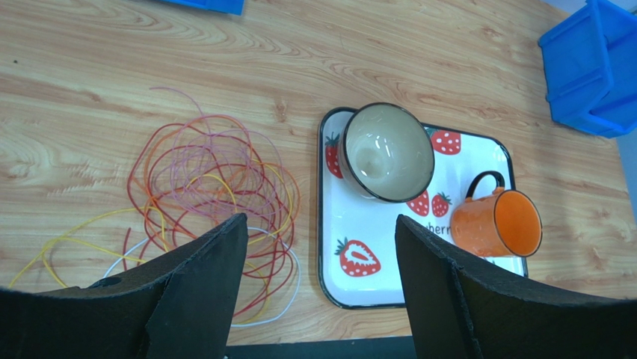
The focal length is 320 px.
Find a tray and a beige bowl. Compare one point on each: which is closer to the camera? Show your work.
Tray: pixel (359, 286), depth ≈ 41.2 cm
Beige bowl: pixel (386, 151), depth ≈ 45.7 cm
Depths: 41.2 < 45.7
Answer: tray
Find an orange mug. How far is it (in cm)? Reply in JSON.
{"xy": [478, 220], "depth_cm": 43.3}
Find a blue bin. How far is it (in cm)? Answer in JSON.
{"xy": [589, 45], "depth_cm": 60.3}
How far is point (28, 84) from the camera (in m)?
0.331
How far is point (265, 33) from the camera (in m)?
0.452
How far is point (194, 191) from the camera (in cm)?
36.8
